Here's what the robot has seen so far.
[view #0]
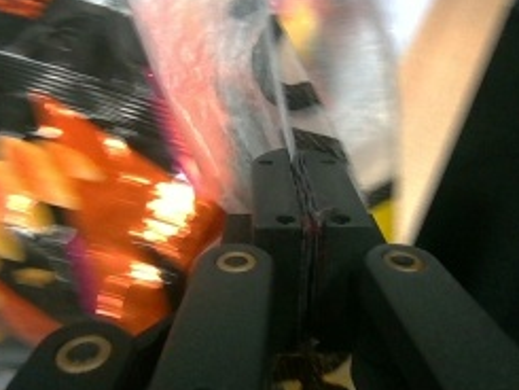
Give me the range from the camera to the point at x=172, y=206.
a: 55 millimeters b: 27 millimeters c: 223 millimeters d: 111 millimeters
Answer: d: 111 millimeters
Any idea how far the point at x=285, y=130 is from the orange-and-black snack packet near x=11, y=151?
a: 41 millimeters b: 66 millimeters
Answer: b: 66 millimeters
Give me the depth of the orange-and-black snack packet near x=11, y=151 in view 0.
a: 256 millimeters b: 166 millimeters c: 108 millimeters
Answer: c: 108 millimeters
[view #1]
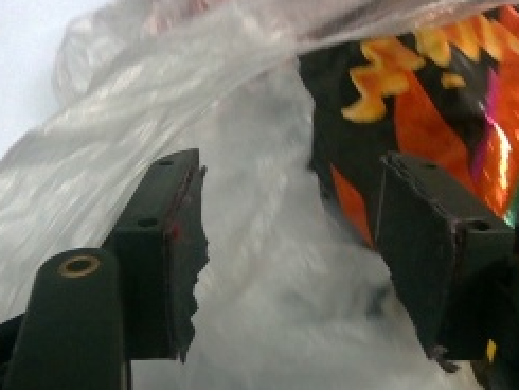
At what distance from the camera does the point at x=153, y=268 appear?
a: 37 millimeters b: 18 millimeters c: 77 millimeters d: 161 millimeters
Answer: c: 77 millimeters
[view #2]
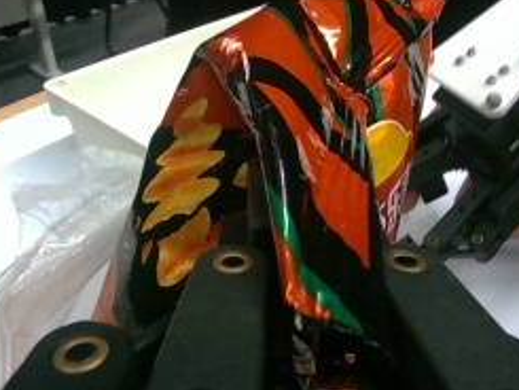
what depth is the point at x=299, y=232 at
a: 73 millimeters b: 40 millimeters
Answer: a: 73 millimeters
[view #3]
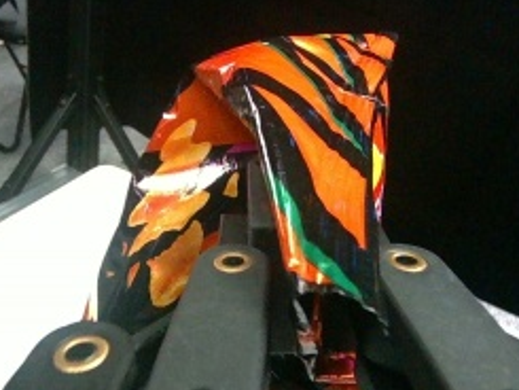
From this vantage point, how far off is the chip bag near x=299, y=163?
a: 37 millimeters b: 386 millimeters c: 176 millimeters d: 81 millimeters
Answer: d: 81 millimeters
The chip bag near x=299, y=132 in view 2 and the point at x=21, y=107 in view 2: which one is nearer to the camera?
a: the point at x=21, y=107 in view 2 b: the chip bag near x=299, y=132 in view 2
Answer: b: the chip bag near x=299, y=132 in view 2
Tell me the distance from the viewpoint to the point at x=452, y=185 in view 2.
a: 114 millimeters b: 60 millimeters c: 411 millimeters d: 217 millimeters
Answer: c: 411 millimeters
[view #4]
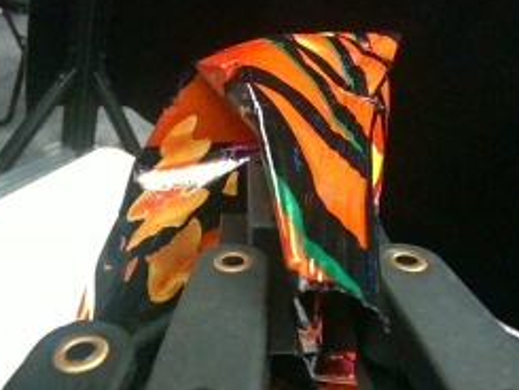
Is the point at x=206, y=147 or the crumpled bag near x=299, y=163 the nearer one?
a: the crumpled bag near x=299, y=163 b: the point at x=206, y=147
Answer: a: the crumpled bag near x=299, y=163
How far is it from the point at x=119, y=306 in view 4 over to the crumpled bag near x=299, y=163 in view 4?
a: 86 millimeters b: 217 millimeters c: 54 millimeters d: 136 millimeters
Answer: c: 54 millimeters
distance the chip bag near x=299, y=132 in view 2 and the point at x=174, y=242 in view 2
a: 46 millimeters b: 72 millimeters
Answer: a: 46 millimeters
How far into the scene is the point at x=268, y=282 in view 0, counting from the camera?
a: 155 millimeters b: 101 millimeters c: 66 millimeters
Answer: c: 66 millimeters
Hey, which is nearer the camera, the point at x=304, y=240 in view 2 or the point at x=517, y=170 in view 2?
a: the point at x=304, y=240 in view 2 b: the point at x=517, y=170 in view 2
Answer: a: the point at x=304, y=240 in view 2
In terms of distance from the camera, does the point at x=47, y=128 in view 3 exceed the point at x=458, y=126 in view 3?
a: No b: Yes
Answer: b: Yes
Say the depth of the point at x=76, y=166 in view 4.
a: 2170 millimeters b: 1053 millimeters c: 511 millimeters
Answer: c: 511 millimeters
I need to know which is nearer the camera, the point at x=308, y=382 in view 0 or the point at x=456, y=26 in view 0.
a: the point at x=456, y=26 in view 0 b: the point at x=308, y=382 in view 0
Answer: b: the point at x=308, y=382 in view 0
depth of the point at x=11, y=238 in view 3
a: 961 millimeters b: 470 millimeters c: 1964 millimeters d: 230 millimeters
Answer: b: 470 millimeters
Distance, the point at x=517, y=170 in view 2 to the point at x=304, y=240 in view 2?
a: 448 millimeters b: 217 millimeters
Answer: b: 217 millimeters
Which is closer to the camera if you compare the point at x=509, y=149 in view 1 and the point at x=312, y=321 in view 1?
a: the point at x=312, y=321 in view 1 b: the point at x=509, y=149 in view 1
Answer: b: the point at x=509, y=149 in view 1
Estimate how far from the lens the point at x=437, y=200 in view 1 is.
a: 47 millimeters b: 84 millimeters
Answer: b: 84 millimeters
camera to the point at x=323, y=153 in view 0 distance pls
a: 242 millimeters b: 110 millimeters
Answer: b: 110 millimeters
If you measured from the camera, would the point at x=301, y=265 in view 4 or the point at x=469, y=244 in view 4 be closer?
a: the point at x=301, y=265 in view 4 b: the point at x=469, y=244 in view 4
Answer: a: the point at x=301, y=265 in view 4
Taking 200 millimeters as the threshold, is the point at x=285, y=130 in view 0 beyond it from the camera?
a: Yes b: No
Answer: b: No
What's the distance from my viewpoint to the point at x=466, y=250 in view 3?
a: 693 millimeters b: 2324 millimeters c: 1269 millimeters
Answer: c: 1269 millimeters
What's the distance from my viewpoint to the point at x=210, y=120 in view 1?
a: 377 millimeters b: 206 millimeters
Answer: b: 206 millimeters
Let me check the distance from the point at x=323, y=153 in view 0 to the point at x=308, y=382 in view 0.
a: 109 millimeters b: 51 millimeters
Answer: b: 51 millimeters
